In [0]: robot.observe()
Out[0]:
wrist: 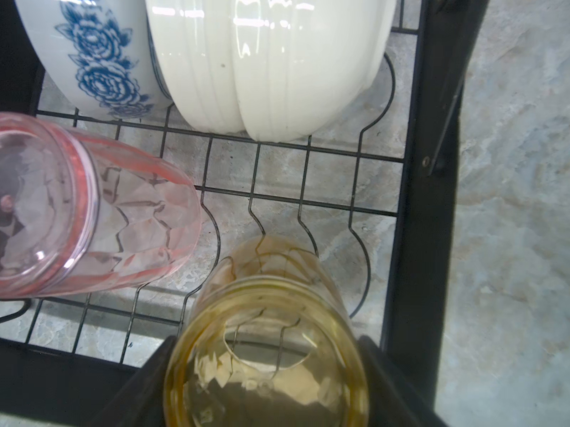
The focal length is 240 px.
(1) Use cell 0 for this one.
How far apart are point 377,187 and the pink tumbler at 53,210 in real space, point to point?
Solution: 0.195 m
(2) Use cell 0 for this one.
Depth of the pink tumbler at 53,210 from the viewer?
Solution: 0.079 m
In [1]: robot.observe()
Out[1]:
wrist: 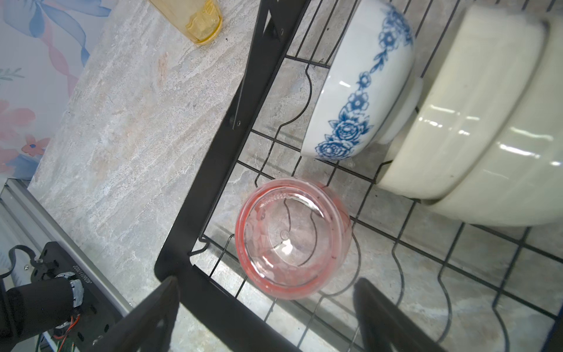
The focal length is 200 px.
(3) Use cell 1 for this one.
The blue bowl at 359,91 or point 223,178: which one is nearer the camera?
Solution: the blue bowl at 359,91
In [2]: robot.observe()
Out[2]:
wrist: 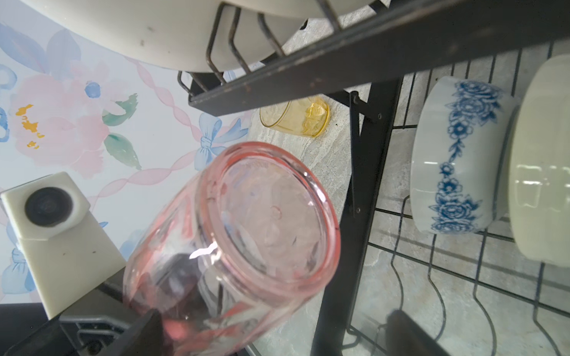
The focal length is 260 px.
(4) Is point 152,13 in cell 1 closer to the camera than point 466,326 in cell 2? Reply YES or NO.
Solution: NO
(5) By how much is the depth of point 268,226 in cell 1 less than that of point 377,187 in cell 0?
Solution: 0.079 m
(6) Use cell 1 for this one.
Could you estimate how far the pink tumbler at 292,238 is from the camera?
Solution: 0.112 m
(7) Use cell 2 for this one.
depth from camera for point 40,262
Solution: 0.148 m
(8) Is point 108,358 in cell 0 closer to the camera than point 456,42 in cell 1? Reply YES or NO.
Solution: NO
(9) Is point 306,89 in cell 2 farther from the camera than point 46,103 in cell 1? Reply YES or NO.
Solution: NO
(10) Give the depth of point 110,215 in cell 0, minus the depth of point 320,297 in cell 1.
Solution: -0.112 m
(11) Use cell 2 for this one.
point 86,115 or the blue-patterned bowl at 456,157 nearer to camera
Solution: the blue-patterned bowl at 456,157
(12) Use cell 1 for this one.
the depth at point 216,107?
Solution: 0.277 m
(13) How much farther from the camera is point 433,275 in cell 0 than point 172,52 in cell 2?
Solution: 0.029 m
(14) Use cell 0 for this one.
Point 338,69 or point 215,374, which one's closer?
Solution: point 215,374
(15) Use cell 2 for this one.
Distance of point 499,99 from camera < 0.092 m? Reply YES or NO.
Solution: NO
